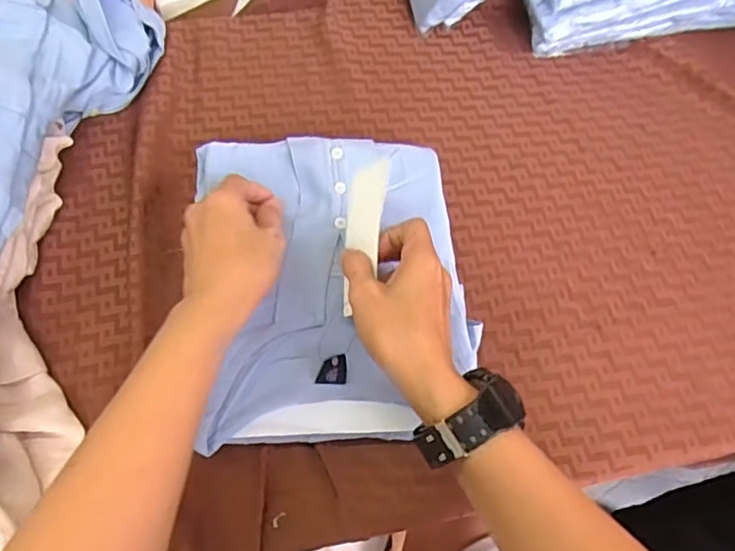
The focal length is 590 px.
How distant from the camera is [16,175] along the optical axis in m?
0.425

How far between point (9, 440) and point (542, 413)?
1.310 ft

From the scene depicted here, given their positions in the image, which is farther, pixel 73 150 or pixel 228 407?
pixel 73 150

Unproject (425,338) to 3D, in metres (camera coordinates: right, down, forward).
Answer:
(0.036, 0.039, 0.370)

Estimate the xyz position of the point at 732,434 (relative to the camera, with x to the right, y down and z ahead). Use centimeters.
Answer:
(28.8, 12.6, 47.5)

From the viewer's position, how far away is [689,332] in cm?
51.5

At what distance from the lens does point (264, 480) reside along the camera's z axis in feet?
1.403

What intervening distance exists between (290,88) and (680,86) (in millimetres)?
421

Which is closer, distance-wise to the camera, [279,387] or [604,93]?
[279,387]

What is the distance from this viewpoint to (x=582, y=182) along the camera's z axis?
587 mm

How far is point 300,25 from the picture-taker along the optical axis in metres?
0.647

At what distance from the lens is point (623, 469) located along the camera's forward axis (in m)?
0.459

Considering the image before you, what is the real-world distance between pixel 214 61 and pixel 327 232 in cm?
25.9

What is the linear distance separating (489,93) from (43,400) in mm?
511

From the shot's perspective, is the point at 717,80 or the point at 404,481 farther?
the point at 717,80

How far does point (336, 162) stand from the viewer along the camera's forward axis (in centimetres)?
51.9

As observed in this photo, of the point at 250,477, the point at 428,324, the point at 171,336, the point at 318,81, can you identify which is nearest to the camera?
the point at 171,336

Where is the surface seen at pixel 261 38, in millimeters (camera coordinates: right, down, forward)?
(-115, -258, 636)

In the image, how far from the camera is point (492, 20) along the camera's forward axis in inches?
26.76

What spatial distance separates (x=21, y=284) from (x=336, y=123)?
322mm

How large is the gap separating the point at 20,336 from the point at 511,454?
371 mm

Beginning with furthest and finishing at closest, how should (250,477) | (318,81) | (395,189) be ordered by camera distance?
(318,81), (395,189), (250,477)

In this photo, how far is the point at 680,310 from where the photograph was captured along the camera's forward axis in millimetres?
524
